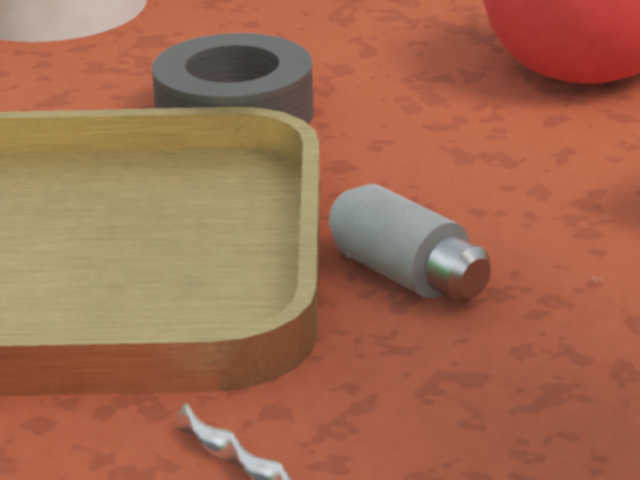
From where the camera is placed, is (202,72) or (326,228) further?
(202,72)

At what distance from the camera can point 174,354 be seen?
53.5cm

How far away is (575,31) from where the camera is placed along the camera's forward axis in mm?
674

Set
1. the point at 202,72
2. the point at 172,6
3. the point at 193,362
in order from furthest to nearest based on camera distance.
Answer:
the point at 172,6
the point at 202,72
the point at 193,362

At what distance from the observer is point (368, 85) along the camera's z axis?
28.13 inches

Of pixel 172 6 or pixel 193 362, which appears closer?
pixel 193 362

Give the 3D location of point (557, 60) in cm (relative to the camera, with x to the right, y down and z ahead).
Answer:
(8.0, -6.1, 68.6)

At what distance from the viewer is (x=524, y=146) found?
2.190 feet

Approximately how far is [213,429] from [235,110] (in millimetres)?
172

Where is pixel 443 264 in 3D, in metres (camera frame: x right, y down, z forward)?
(0.034, 0.007, 0.565)

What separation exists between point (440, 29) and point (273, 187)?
14.6 cm

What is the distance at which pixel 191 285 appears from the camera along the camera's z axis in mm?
585

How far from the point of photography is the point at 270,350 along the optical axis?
54.0cm

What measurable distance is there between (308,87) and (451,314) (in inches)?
5.39

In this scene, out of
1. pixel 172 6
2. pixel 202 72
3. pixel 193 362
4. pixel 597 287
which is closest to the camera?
pixel 193 362

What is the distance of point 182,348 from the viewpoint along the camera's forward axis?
1.752 feet

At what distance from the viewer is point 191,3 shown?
78.8 centimetres

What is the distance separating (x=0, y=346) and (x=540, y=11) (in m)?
0.236

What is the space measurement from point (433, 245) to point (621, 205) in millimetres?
84

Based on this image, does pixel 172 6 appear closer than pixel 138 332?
No

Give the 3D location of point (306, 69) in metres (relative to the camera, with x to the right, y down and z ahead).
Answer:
(-0.005, -0.057, 0.681)

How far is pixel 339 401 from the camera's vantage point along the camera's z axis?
53.5cm
